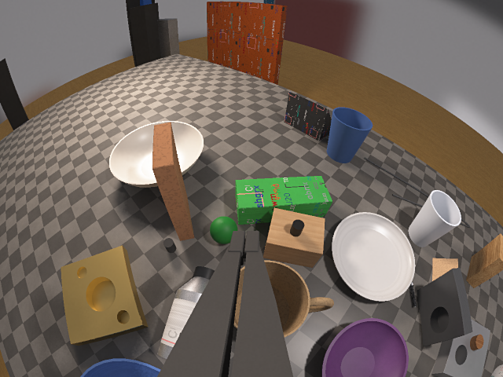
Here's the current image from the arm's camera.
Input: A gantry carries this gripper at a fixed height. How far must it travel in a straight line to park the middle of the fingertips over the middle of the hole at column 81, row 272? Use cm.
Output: 23.3
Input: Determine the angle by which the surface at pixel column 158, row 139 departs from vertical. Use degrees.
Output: 90
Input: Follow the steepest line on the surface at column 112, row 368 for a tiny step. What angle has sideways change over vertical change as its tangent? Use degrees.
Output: 31
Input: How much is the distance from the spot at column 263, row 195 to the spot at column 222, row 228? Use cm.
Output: 7.8
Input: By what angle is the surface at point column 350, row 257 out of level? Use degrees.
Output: 0
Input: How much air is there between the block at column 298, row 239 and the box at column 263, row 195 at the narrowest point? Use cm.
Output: 0.5
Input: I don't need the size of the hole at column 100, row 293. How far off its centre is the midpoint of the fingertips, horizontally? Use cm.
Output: 19.1
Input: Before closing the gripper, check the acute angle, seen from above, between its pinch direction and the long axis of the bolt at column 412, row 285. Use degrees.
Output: 84
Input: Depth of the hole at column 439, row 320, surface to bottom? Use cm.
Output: 1.8
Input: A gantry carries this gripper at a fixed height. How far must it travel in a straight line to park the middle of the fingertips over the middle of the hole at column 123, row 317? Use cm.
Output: 15.5
